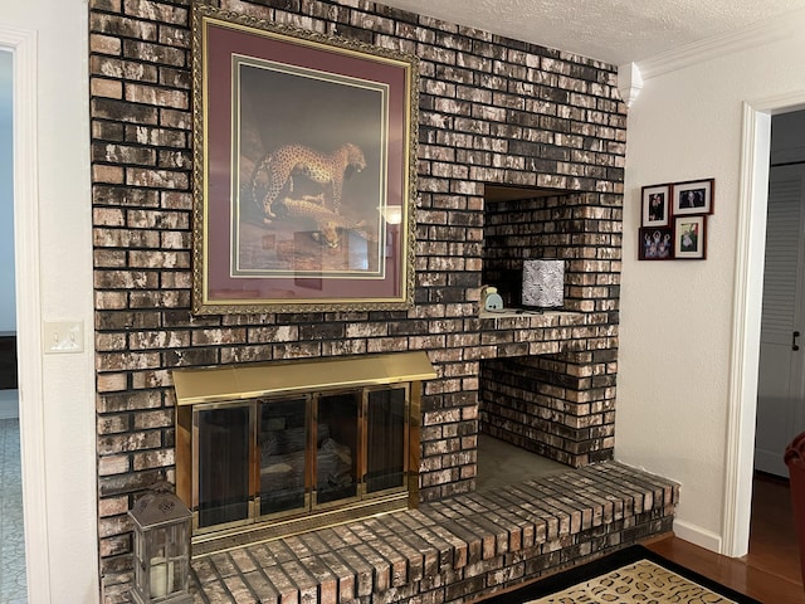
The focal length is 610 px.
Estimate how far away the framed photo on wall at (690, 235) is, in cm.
304.1
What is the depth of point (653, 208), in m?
3.20
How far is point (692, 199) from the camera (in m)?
3.02
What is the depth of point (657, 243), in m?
3.21
